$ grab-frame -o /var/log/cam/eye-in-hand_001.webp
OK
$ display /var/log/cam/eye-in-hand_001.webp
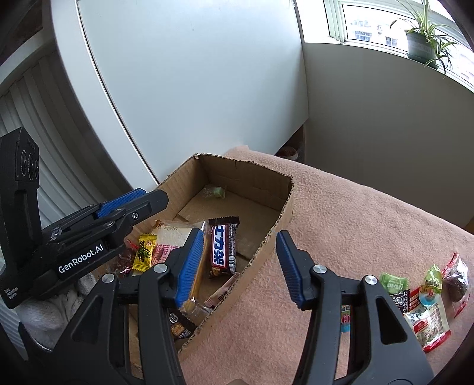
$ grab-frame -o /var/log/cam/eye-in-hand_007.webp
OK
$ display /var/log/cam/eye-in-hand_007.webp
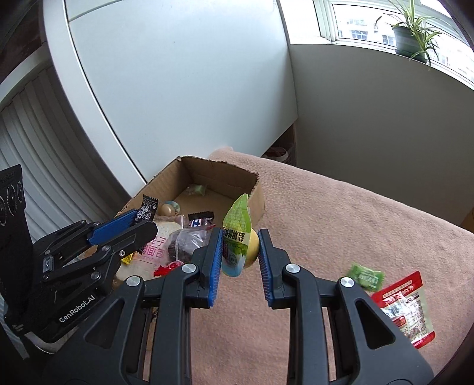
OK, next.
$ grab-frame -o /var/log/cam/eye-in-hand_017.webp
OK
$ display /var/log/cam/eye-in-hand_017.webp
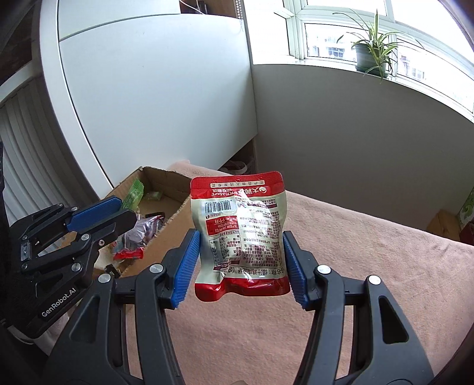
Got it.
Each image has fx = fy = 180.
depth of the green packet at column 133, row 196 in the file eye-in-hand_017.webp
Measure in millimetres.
136 millimeters.
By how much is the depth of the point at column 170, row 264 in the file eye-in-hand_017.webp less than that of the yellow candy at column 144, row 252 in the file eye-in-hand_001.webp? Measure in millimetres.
102 millimeters.
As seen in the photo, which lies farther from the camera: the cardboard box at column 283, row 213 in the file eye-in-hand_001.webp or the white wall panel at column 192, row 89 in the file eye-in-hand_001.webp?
The white wall panel.
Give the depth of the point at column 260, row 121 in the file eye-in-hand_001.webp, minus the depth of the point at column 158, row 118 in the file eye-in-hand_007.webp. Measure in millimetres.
163 millimeters.
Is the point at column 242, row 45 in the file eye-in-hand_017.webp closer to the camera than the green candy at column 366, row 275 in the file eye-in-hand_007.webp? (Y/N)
N.
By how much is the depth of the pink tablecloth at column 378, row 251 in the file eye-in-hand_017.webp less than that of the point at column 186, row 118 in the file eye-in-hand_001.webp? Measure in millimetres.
93 millimeters.
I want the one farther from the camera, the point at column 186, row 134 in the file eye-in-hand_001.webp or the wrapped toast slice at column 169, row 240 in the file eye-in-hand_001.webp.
The point at column 186, row 134 in the file eye-in-hand_001.webp.
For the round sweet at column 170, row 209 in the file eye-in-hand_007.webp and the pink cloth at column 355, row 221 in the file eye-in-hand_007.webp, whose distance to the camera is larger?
The round sweet.
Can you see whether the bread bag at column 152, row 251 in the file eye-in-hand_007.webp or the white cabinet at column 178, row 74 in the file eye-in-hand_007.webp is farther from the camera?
The white cabinet.
